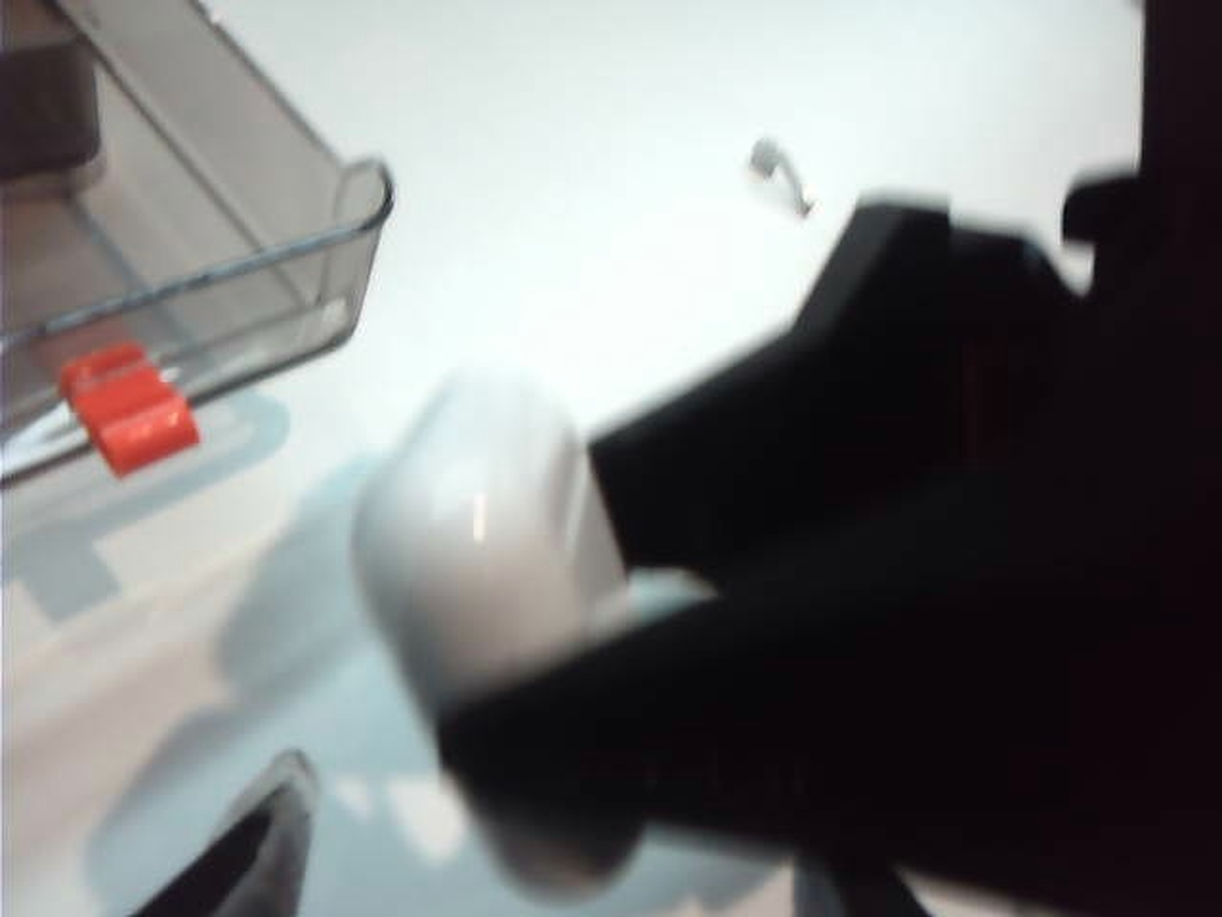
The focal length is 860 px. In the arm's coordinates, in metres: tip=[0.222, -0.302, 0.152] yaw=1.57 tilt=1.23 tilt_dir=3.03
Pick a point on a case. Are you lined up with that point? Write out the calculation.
Case: pixel (487, 554)
Where the gripper would land, going straight down: (542, 808)
Gap right in the picture ≈ -0.014 m
Gap up in the picture ≈ 0.011 m
Picture right, in the arm's axes = (cos(yaw), sin(yaw)) = (cos(1.57), sin(1.57)) = (0.001, 1.000)
Picture up, in the arm's axes = (-sin(yaw), cos(yaw)) = (-1.000, 0.001)
Move = gap right × picture right + gap up × picture up = -0.014 × (0.001, 1.000) + 0.011 × (-1.000, 0.001) = (-0.011, -0.014) m
Target = tip + move = (0.222, -0.302) + (-0.011, -0.014) = (0.211, -0.316) m
Distance to move = √((-0.011)² + (-0.014)²) = 0.018 m
Lined up (within 0.02 m)? 0.018 < 0.02, so yes
